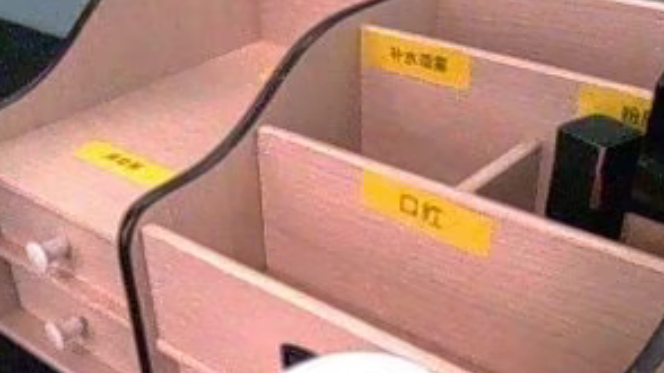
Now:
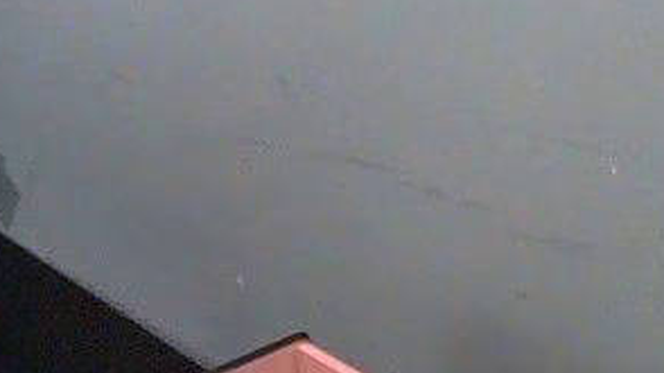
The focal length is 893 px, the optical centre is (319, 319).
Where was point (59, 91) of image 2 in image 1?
out of view
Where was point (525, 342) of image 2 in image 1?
out of view
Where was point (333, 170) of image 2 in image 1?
out of view
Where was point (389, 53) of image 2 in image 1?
out of view
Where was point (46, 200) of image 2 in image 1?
out of view
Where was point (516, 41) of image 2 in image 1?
out of view
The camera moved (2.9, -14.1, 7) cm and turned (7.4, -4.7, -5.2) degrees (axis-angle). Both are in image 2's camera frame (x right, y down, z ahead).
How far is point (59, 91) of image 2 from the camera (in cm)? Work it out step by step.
In image 1: out of view, so can't triangulate
Estimated depth ≈ 65.1 cm
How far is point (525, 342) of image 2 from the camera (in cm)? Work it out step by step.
In image 1: out of view, so can't triangulate
Estimated depth ≈ 40.7 cm
